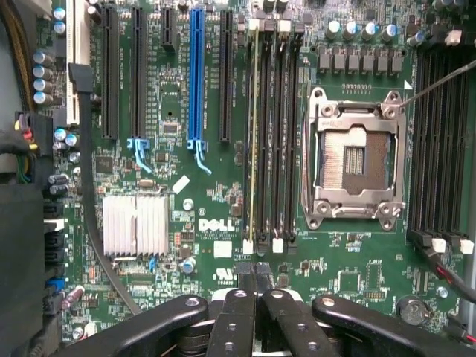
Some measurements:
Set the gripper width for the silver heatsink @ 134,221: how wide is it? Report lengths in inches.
The span of the silver heatsink @ 134,221 from edge to edge is 1.8in.
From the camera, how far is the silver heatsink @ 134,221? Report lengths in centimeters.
Relative to the camera, the silver heatsink @ 134,221 sits at a depth of 20.9cm.
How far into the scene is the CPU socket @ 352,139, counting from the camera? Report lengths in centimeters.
In this image, the depth of the CPU socket @ 352,139 is roughly 21.2cm.
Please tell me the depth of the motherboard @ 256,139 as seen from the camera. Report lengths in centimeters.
Measured from the camera, the motherboard @ 256,139 is 21.1cm away.
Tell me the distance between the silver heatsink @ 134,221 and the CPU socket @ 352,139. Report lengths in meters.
The actual distance between the silver heatsink @ 134,221 and the CPU socket @ 352,139 is close to 0.168m.
